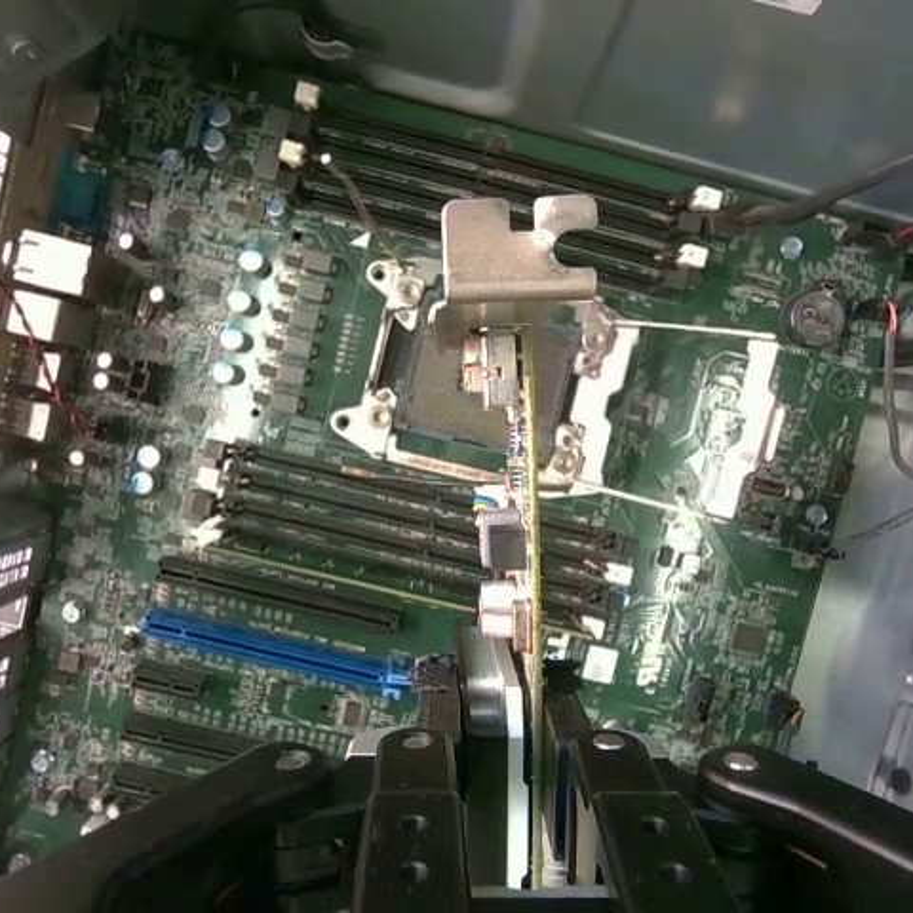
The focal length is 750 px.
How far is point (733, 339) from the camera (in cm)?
27.8
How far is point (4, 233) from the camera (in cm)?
23.8
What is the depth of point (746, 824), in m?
0.098
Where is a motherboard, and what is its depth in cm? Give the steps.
Position in the image: (280, 451)
Edges: (39, 448), (812, 599)
Apparent span = sqrt((812 - 39)**2 + (599 - 448)**2) = 788 px
Physical span ~ 29.4 cm
Depth = focal length * physical span / apparent span = 750 * 29.4 / 788 = 28.0 cm
